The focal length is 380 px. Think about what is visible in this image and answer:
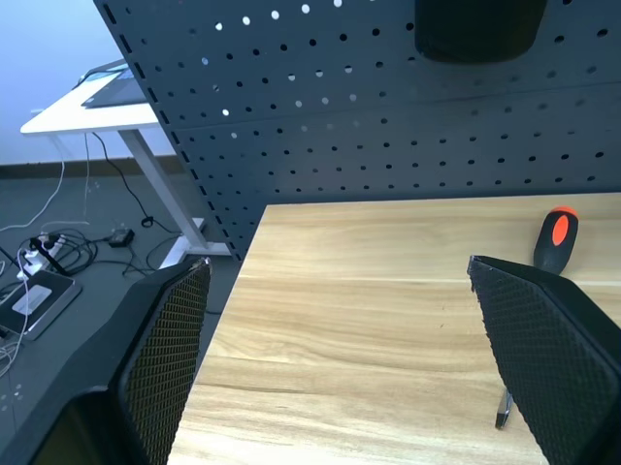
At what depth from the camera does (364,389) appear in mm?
282

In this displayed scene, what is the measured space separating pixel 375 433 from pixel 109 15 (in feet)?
1.320

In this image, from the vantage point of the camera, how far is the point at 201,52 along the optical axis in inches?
13.48

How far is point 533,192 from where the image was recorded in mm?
373

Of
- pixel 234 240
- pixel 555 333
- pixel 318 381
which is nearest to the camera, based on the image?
pixel 555 333

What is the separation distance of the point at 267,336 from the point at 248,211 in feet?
0.665

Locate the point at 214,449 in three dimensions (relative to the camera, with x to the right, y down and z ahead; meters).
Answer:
(-0.069, 0.157, 0.274)

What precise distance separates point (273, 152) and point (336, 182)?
0.076m

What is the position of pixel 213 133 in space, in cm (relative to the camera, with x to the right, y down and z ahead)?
(-10.3, -10.7, 41.0)

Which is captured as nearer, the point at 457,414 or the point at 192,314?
the point at 192,314

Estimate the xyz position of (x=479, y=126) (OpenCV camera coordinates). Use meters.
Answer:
(0.148, -0.094, 0.336)

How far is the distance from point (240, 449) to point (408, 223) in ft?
0.832

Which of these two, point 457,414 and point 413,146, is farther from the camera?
point 413,146

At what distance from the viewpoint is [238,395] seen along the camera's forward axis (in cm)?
30.2

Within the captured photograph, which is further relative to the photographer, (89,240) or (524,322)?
(89,240)

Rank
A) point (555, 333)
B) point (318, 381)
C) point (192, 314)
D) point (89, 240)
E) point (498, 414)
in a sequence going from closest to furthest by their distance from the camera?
point (555, 333), point (192, 314), point (498, 414), point (318, 381), point (89, 240)

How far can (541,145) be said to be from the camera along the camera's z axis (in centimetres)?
33.6

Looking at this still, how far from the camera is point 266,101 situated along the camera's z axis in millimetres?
366

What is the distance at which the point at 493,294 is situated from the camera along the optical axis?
0.307 ft

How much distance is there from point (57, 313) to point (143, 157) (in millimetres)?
861

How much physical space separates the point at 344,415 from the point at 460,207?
0.234m

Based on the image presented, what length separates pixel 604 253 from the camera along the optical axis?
309 millimetres

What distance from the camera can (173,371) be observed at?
0.247 feet
